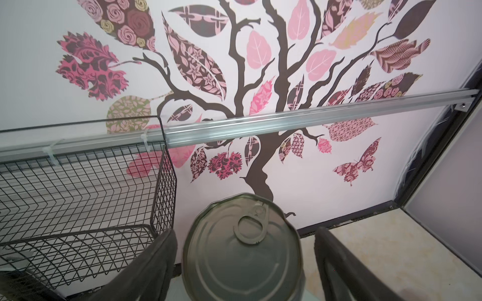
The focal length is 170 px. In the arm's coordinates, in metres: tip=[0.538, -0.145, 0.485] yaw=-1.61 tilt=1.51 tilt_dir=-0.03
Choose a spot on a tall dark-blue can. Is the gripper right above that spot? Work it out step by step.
Tall dark-blue can: at (242, 255)
Where the gripper would land: (242, 256)
Gap right in the picture ≈ 0.000 m
Gap up in the picture ≈ 0.001 m
Picture right, in the arm's axes = (cos(yaw), sin(yaw)) = (cos(-1.61), sin(-1.61)) = (-0.039, -0.999)
Picture up, in the arm's axes = (-sin(yaw), cos(yaw)) = (0.999, -0.039)
Move = gap right × picture right + gap up × picture up = 0.000 × (-0.039, -0.999) + 0.001 × (0.999, -0.039) = (0.001, 0.000) m
Goal = tip + move = (0.538, -0.145) + (0.001, 0.000) = (0.539, -0.145) m
Distance to move = √(0.001² + 0.000²) = 0.001 m
Lined up (within 0.02 m)? 0.001 < 0.02, so yes
